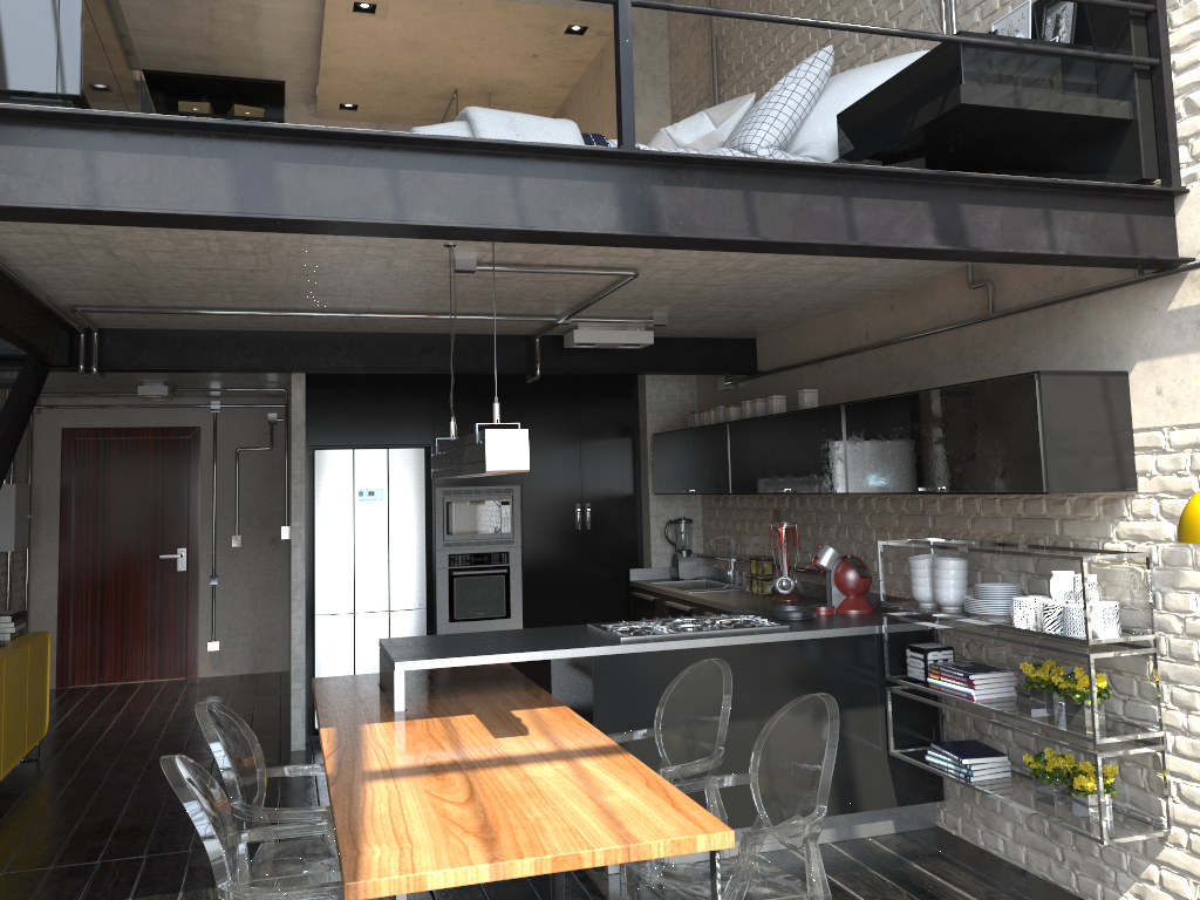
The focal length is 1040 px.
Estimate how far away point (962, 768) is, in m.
4.213
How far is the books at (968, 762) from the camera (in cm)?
422.7
